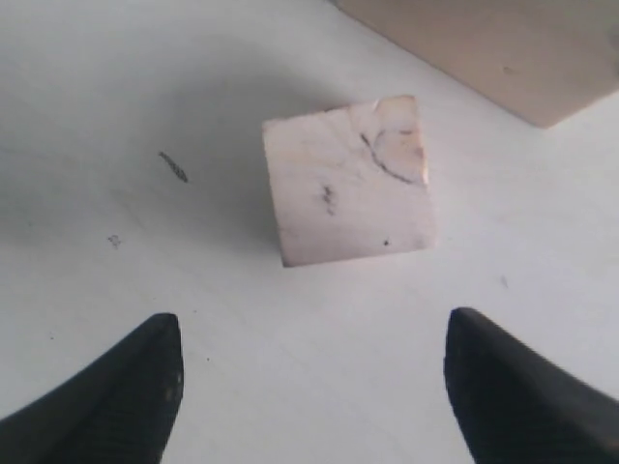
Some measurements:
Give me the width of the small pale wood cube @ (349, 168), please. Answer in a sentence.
For the small pale wood cube @ (349, 168), the width is 1.5 inches.
